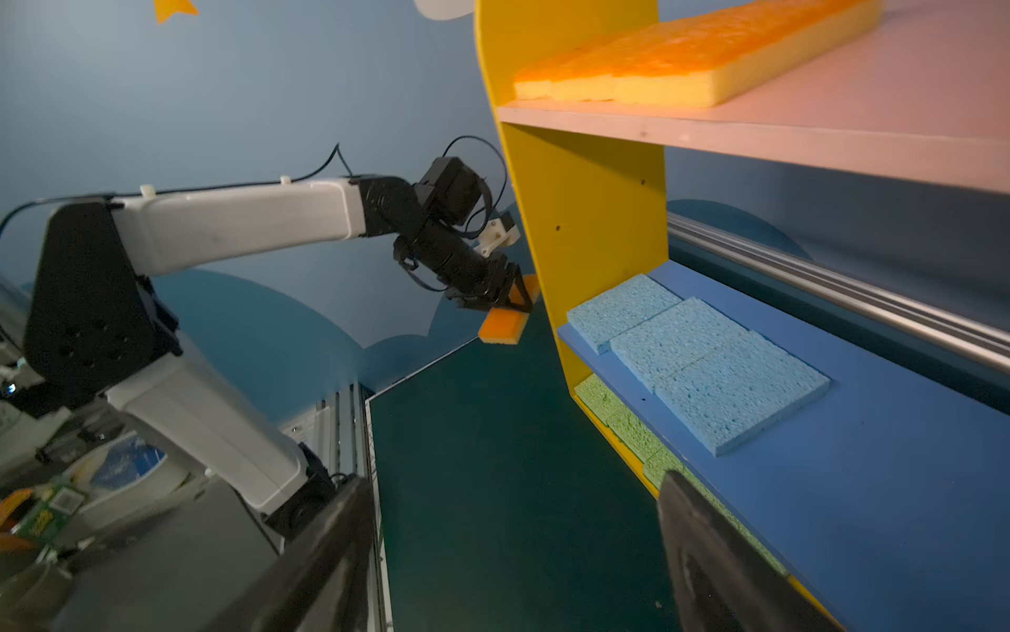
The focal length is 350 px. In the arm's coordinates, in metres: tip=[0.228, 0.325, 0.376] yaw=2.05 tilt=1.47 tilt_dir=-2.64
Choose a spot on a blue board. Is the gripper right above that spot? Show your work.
Blue board: at (868, 488)
Going straight down, the gripper lands: below the image
Offset right in the image ≈ 0.210 m
Offset up in the image ≈ 0.088 m
Image right, in the arm's axes = (cos(yaw), sin(yaw)) = (cos(2.05), sin(2.05)) = (-0.461, 0.887)
Image up, in the arm's axes = (-sin(yaw), cos(yaw)) = (-0.887, -0.461)
Move = offset right * image right + offset up * image up = 0.210 * (-0.461, 0.887) + 0.088 * (-0.887, -0.461) = (-0.175, 0.146) m
Target = tip + move = (0.228, 0.325) + (-0.175, 0.146) = (0.053, 0.471) m
Distance to move = sqrt((-0.175)^2 + 0.146^2) = 0.228 m
Lined up (within 0.02 m)? 0.228 >= 0.02, so no
